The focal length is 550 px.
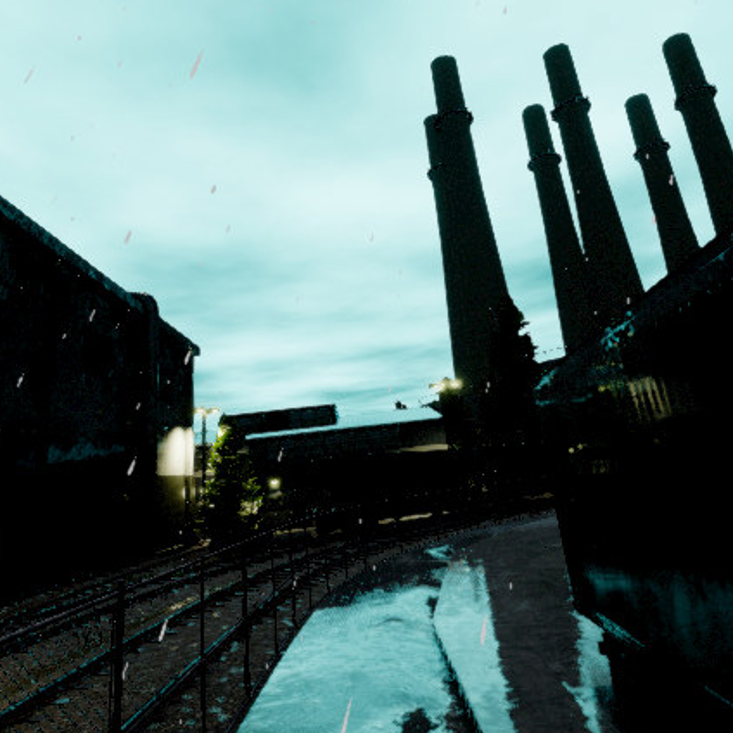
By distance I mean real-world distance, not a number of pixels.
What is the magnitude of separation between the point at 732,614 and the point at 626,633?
84.2 inches

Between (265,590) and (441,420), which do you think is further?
(441,420)

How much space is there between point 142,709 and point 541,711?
191 inches

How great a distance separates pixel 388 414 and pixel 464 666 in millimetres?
49843

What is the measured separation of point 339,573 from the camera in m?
19.3

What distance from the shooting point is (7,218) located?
23.1m

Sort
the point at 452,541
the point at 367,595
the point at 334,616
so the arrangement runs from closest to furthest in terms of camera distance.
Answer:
the point at 334,616
the point at 367,595
the point at 452,541

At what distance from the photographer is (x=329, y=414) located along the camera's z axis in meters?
52.8

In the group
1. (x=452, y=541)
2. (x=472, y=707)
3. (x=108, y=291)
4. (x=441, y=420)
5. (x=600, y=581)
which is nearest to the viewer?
(x=600, y=581)

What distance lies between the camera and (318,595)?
51.9ft

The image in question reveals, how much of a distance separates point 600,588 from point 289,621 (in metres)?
8.60

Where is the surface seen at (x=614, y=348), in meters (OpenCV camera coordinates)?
(2.16, -0.17, 4.78)

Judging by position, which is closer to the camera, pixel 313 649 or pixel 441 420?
pixel 313 649

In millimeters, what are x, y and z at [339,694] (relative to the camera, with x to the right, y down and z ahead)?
(-366, 4576, 8361)

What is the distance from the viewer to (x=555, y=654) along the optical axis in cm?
843

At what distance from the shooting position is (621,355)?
15.3ft

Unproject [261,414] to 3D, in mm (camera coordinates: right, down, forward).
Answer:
(-9754, 4286, 52850)

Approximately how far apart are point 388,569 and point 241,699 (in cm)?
1161

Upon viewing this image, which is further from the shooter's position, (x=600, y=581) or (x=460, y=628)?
(x=460, y=628)

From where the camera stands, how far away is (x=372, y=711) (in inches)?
301

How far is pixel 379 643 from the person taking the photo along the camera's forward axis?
10646mm

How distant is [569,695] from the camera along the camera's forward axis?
22.7ft

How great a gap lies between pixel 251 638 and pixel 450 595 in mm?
4554
